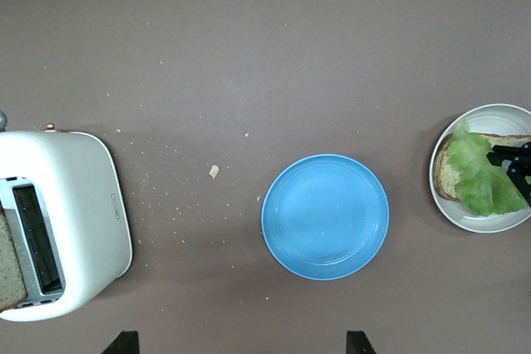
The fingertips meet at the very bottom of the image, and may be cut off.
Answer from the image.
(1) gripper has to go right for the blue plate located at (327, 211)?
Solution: yes
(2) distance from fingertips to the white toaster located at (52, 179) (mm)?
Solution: 333 mm in a straight line.
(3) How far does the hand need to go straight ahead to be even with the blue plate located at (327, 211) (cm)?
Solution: 40.0 cm more.
